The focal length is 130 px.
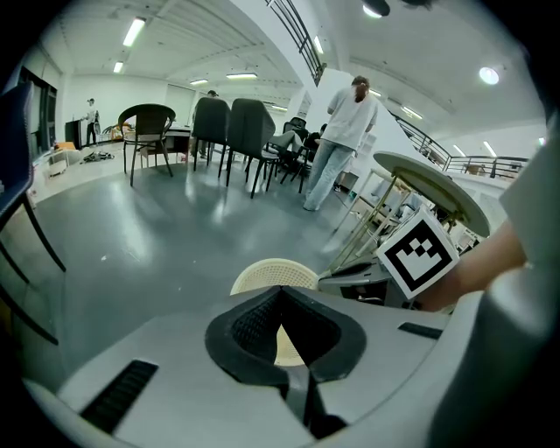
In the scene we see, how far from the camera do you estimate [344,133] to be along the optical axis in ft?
3.800

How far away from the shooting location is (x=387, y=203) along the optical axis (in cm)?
162.6

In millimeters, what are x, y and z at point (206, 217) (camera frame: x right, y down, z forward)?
(-511, -29, 860)

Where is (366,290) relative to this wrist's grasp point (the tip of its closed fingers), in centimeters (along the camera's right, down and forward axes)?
(10.5, 3.7, 3.5)

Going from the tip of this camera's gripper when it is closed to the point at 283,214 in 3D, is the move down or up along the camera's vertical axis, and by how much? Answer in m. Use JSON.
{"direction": "up", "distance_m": 0.119}

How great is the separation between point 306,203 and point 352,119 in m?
1.064

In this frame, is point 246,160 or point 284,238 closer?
point 284,238

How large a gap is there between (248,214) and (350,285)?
38.43 inches

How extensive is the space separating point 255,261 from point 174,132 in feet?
6.056

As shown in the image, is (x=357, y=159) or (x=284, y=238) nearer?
(x=284, y=238)

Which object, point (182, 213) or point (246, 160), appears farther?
point (246, 160)

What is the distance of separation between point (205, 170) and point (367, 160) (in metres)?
4.338

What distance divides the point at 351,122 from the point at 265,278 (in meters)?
1.604

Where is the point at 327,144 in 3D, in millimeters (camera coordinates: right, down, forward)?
(525, -851, 1305)

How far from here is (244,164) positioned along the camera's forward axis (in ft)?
7.878

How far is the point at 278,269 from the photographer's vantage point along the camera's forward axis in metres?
0.408

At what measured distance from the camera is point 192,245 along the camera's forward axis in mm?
638

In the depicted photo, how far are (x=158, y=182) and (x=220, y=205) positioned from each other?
0.724 meters

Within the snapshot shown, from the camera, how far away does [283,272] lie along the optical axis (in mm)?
413

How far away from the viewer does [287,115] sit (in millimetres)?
3294

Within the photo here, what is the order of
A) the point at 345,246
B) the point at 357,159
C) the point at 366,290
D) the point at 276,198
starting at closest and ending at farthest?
1. the point at 366,290
2. the point at 345,246
3. the point at 276,198
4. the point at 357,159

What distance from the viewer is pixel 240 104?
81.2 centimetres

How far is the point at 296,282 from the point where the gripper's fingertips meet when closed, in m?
0.340

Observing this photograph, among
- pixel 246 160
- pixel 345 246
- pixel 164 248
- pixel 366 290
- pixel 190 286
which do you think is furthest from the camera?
pixel 246 160

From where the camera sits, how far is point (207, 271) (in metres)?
0.556

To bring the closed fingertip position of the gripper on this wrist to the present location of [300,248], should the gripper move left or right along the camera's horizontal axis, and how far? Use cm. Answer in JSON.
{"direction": "right", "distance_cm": 13.9}

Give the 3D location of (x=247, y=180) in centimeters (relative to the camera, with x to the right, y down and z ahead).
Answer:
(-42.8, -53.3, 165.6)
